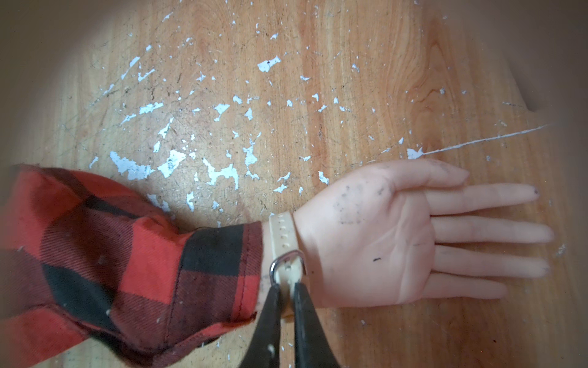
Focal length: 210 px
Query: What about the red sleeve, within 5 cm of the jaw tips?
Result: no
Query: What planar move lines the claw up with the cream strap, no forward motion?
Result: 0.1 cm left, then 0.9 cm up
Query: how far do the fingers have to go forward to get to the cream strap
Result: 0.6 cm
